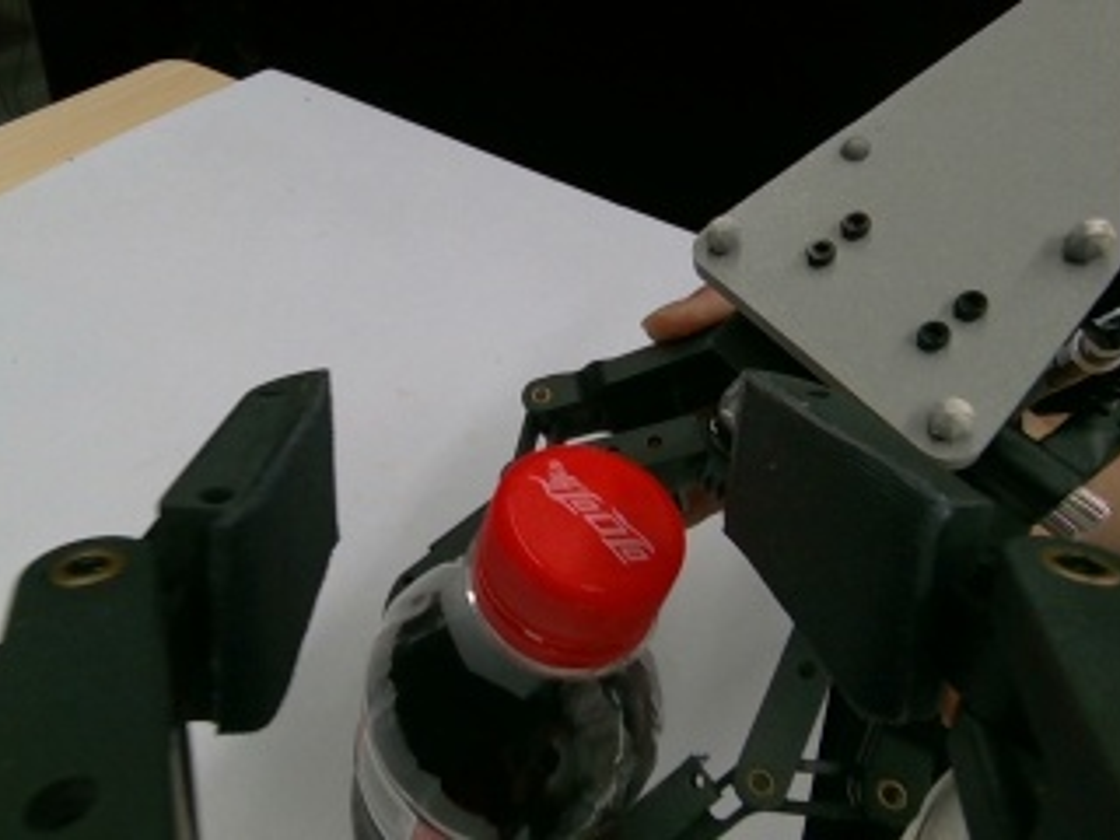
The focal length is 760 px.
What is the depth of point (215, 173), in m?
0.472
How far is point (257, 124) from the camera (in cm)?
51.6
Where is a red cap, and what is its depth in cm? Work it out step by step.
Location: (579, 551)
Edge pixels: (532, 655), (620, 457)
Size in the image = sqrt((620 - 532)^2 + (655 - 457)^2) = 217 px
True size ≈ 3.5 cm
Depth = focal length * true size / size in the image = 760 * 3.5 / 217 = 12.3 cm
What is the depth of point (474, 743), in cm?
13.5
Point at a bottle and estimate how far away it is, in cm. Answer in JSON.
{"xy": [505, 750], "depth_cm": 13.5}
